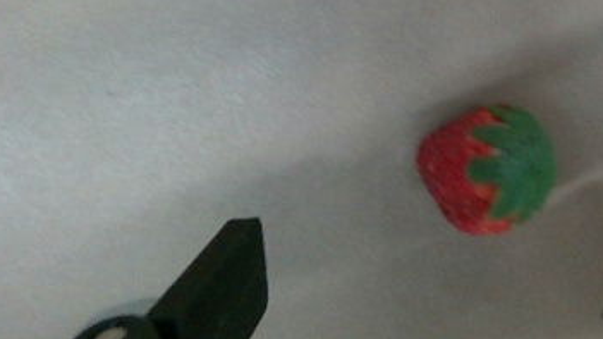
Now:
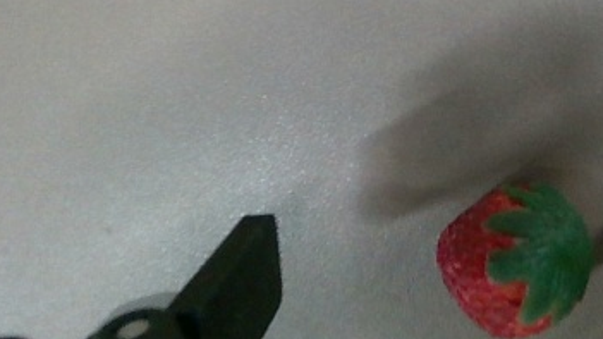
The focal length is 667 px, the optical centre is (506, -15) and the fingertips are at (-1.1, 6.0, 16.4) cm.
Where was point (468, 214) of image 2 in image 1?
[452, 124]
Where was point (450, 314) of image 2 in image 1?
[423, 207]
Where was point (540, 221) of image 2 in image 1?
[517, 137]
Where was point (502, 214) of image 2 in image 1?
[484, 127]
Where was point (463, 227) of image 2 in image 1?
[446, 134]
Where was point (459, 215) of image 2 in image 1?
[443, 124]
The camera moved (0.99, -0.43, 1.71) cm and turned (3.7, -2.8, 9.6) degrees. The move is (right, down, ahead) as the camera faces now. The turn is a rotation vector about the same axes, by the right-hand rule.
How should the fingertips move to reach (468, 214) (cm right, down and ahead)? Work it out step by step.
In image 1: (452, 124)
Lens distortion: small
Corrected for the turn = (452, 124) rotated by (-3.7, 2.8, -9.6) degrees = (512, 174)
Shift in x = 512 - 468 = 44 px
Pixels from centre = 512 - 506 = 6 px
Depth = (focal length · move right - pixels from centre · move ahead) / shift = (667 · 0.99 - 6 · 1.71) / 44 = (660.33 - 10.26) / 44 = 650.07 / 44 = 14.8 cm
Right of the camera = (x - centre x) · depth / focal length = (468 - 506) · 14.8 / 667 = -0.8 cm
Down from the camera = (y - centre y) · depth / focal length = (214 - (-15)) · 14.8 / 667 = 5.1 cm
From the fingertips = (right, down, depth) - fingertips = (-0.8, 5.1, 14.8) - (-1.1, 6.0, 16.4) = (0.3, -0.9, -1.6) cm
If I closed now, would that point be between the fingertips? maybe
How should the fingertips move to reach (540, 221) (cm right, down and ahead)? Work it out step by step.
In image 1: (517, 137)
Lens distortion: small
Corrected for the turn = (517, 137) rotated by (-3.7, 2.8, -9.6) degrees = (579, 177)
Shift in y = 177 - 221 = -44 px
Pixels from centre = 177 - (-15) = 192 px
Depth = (focal length · move down - pixels from centre · move ahead) / shift = (667 · (-0.43) - 192 · 1.71) / (-44) = (-286.81 - 328.32) / (-44) = -615.13 / (-44) = 14.0 cm
Right of the camera = (x - centre x) · depth / focal length = (540 - 506) · 14.0 / 667 = 0.7 cm
Down from the camera = (y - centre y) · depth / focal length = (221 - (-15)) · 14.0 / 667 = 5.0 cm
From the fingertips = (right, down, depth) - fingertips = (0.7, 5.0, 14.0) - (-1.1, 6.0, 16.4) = (1.8, -1.0, -2.4) cm
If I closed now, would that point be between the fingertips? maybe
